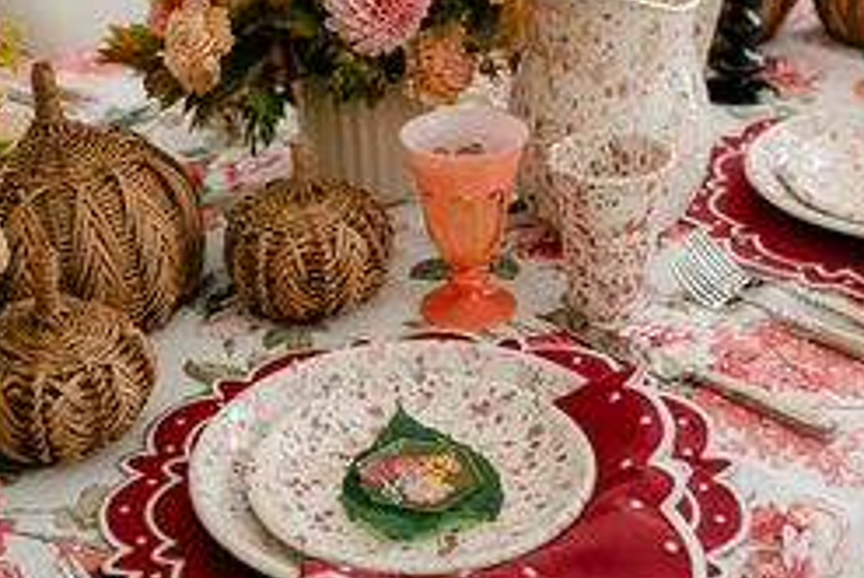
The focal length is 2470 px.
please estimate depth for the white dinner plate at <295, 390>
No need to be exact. 180 cm
